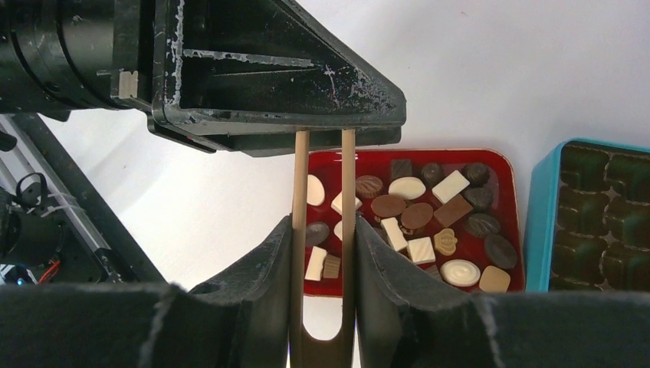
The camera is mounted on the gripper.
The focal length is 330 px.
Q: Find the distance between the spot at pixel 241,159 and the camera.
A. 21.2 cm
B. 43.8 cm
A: B
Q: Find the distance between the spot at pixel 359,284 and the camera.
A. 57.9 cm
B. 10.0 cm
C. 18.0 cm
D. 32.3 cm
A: B
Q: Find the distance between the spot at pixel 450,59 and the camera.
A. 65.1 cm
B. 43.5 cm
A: B
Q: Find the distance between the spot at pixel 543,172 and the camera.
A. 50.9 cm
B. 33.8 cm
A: B
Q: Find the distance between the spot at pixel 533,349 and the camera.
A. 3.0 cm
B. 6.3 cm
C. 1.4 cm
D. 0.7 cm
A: A
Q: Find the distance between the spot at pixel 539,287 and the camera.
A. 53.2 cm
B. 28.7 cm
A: B
